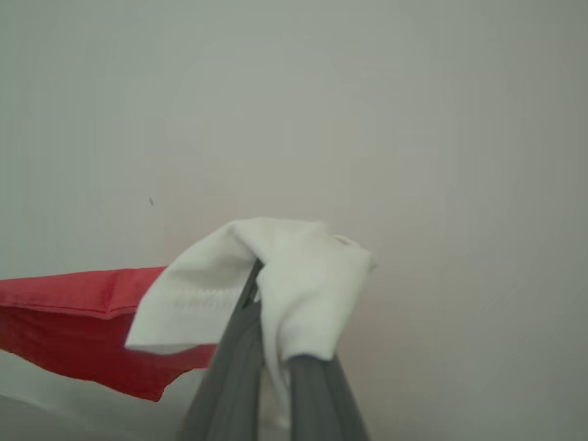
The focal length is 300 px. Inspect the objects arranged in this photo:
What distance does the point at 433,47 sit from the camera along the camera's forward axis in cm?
33.4

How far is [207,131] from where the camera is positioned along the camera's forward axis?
0.402 metres

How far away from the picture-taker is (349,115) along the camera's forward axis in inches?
14.17

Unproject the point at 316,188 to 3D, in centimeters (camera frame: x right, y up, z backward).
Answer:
(2.7, 4.0, -38.2)

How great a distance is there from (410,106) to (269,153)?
0.176 m

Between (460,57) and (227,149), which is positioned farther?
(227,149)

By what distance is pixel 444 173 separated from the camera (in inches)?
13.51

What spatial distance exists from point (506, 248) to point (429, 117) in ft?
0.523

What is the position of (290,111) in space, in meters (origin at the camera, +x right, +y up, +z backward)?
(-0.005, 0.135, -0.373)

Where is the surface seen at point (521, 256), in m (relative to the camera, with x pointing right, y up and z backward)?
(0.214, -0.034, -0.289)

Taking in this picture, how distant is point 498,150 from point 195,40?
1.247 feet

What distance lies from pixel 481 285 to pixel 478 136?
0.529 feet

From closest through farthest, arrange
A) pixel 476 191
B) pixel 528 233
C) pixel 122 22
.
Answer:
pixel 528 233 < pixel 476 191 < pixel 122 22

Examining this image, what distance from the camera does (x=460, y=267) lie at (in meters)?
0.335

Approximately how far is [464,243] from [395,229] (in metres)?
0.072

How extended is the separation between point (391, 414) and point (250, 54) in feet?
1.831

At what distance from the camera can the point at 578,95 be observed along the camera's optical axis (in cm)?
31.2

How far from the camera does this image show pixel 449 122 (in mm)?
340

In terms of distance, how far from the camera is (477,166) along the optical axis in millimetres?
333

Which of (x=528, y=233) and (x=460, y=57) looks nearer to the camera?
(x=528, y=233)

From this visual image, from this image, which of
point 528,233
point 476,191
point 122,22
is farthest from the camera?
point 122,22

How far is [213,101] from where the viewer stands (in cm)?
38.9

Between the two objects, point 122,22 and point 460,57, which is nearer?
point 460,57
